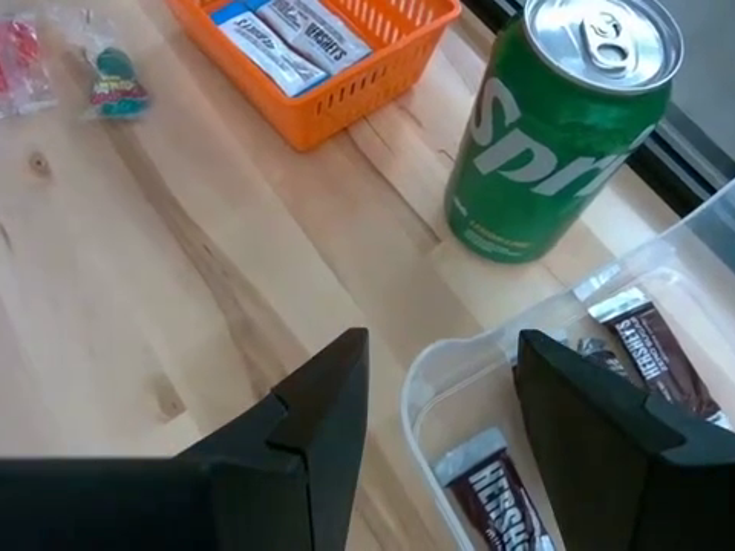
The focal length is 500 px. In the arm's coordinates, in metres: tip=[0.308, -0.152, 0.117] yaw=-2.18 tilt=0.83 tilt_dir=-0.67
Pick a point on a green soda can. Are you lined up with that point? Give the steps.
Green soda can: pixel (564, 124)
Spot straight below the gripper: (412, 442)
Gap right in the picture ~ 0.041 m
Gap up in the picture ~ 0.085 m
Picture right, in the arm's axes = (cos(yaw), sin(yaw)) = (cos(-2.18), sin(-2.18)) = (-0.572, -0.820)
Picture up, in the arm's axes = (-sin(yaw), cos(yaw)) = (0.820, -0.572)
Move = gap right * picture right + gap up * picture up = 0.041 * (-0.572, -0.820) + 0.085 * (0.820, -0.572) = (0.046, -0.082) m
Target = tip + move = (0.308, -0.152) + (0.046, -0.082) = (0.354, -0.234) m
Distance to move = sqrt(0.046**2 + (-0.082)**2) = 0.094 m
Lined up (within 0.02 m)? 0.094 >= 0.02, so no
